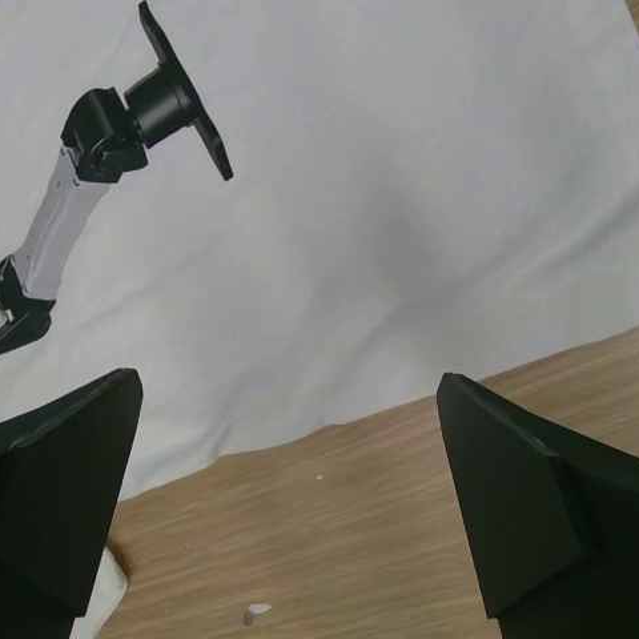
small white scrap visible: Yes.
